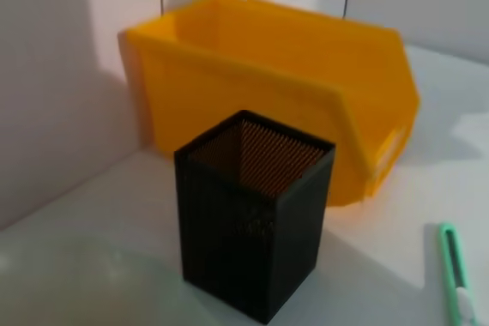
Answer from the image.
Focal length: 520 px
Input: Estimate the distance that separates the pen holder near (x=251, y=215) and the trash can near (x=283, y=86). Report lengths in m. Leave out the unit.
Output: 0.128
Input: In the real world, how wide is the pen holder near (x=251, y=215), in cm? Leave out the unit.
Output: 10.1
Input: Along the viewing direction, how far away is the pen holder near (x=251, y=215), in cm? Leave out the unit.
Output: 29.5
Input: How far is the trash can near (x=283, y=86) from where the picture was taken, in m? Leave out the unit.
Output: 0.380
